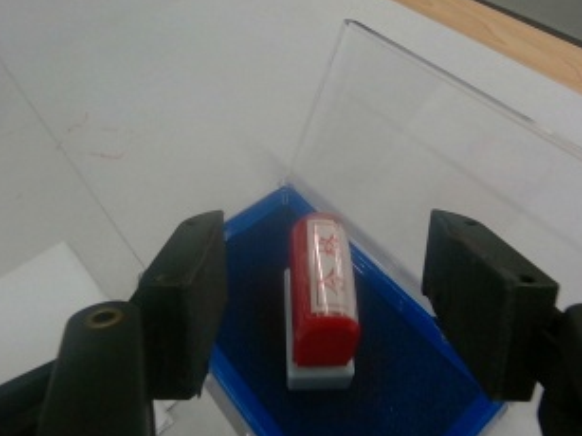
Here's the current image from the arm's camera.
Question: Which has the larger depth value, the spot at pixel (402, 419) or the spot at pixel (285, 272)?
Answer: the spot at pixel (285, 272)

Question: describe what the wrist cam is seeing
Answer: Open black gripper jaws are over a blue case with a raised clear lid, and a red and white stamp with red characters on its label is lying in it.

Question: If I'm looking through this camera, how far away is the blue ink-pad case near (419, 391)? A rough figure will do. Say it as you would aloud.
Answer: six inches

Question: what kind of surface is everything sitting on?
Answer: A pale, whitish flat surface with a few faint reddish marks on it.

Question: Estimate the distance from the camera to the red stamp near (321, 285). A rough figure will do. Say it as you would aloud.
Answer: five inches

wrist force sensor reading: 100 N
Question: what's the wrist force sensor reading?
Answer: 100 N

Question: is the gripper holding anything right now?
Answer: No, the black jaws are open and nothing is gripped between them.

